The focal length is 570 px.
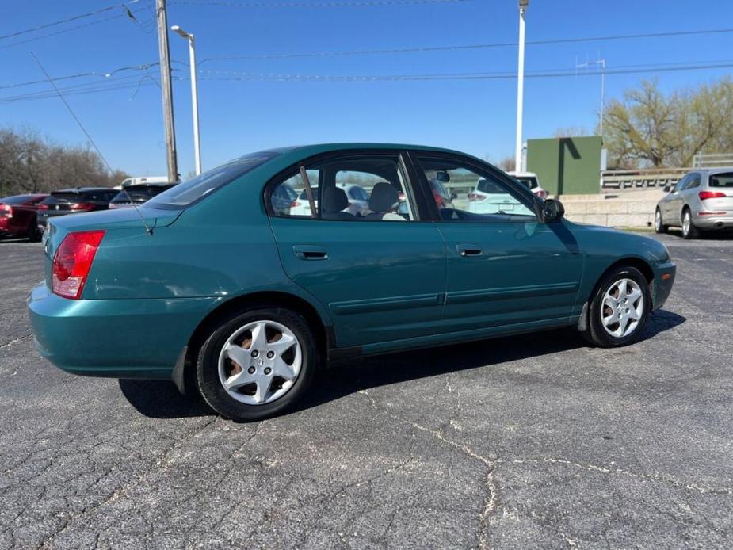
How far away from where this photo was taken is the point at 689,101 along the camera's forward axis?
141 ft

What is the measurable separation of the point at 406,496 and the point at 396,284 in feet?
4.55

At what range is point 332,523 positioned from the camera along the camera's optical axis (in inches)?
90.1

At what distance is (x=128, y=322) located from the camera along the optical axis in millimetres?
2920

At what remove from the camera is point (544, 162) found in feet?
68.3

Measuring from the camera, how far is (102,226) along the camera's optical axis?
9.75ft

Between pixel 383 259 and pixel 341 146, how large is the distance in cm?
81

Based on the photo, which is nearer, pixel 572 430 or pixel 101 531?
pixel 101 531

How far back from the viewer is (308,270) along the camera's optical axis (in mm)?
3260

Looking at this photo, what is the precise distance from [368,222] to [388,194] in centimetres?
32

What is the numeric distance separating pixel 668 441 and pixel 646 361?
1423 millimetres

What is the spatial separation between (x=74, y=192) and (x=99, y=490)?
14371 mm

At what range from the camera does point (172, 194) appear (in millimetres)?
3682

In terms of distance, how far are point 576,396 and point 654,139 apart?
47.8m

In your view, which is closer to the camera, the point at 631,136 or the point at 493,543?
the point at 493,543

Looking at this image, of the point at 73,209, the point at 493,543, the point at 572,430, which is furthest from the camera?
the point at 73,209

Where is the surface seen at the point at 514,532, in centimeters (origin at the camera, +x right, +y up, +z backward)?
(58, -100, -221)

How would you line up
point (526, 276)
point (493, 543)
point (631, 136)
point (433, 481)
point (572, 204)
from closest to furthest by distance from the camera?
point (493, 543), point (433, 481), point (526, 276), point (572, 204), point (631, 136)

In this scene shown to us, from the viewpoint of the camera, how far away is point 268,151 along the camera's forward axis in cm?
369

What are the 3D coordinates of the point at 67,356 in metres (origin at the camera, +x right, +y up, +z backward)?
(-1.54, -0.42, -2.93)

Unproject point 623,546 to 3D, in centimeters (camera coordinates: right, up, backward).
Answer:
(96, -102, -213)

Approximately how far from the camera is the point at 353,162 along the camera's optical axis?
12.2ft

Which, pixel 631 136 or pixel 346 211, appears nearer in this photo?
pixel 346 211
